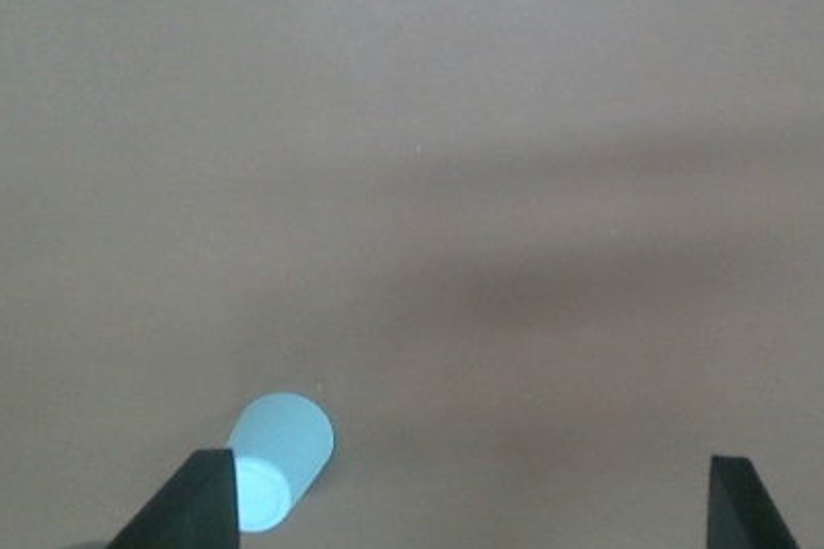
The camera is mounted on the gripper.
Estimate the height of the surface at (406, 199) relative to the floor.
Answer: 0.0 centimetres
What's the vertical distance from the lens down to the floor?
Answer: 57.5 centimetres
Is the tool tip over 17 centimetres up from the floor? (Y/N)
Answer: Y
